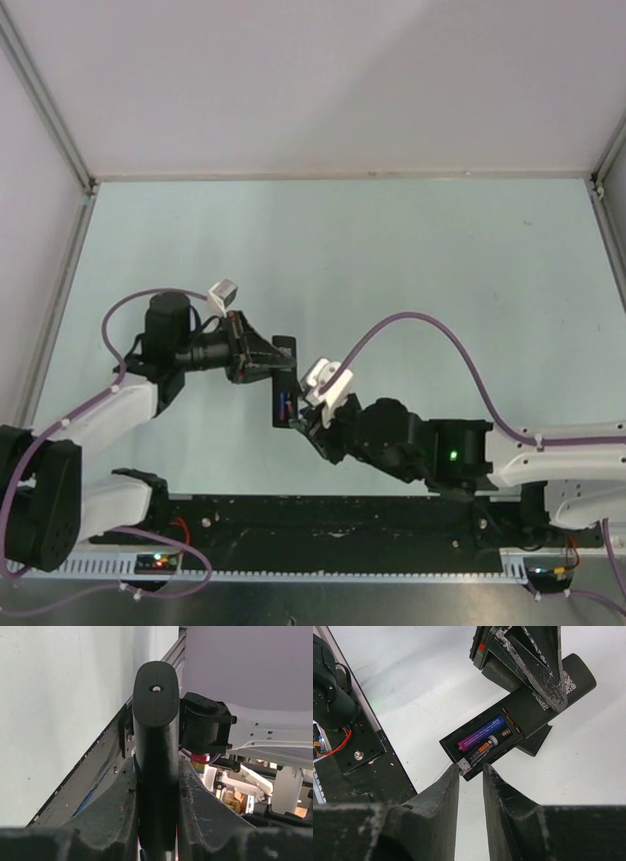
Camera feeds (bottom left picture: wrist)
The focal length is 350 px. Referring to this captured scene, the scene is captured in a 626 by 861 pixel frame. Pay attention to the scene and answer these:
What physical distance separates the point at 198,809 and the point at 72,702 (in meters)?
0.30

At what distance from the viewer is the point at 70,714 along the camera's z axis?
0.37 meters

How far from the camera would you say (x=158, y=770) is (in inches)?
4.21

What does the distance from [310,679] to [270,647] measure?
0.12 metres

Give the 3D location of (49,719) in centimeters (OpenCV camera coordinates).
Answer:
(-10.2, -2.3, 33.0)

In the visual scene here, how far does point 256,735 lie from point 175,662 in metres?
0.30

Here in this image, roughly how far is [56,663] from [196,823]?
0.912ft

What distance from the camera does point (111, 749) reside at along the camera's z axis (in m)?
0.50

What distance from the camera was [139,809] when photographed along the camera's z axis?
0.11 meters

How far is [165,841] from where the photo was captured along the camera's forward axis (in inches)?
4.99

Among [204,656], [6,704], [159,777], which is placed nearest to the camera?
[159,777]

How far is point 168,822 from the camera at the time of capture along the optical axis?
0.12m

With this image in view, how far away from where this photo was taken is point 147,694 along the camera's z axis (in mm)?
105

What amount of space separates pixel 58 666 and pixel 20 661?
5.6cm

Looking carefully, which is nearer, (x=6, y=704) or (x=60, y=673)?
(x=6, y=704)

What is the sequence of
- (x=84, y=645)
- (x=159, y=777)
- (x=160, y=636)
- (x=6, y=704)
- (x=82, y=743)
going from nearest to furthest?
(x=159, y=777), (x=6, y=704), (x=84, y=645), (x=82, y=743), (x=160, y=636)

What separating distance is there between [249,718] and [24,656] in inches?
14.30

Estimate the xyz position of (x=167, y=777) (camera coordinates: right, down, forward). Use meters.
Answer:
(0.004, 0.011, 0.109)

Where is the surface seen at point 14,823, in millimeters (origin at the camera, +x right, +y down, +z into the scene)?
(-125, 70, 312)

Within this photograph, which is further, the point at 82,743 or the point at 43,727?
the point at 82,743

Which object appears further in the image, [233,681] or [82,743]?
[233,681]

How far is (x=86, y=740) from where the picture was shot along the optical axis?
0.42 metres

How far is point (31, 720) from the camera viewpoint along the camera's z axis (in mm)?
302
